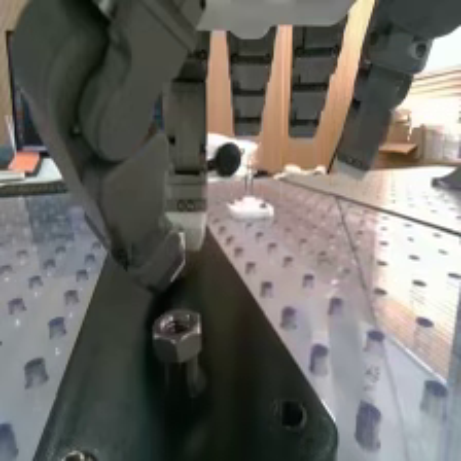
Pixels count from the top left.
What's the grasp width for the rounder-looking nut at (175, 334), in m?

0.013

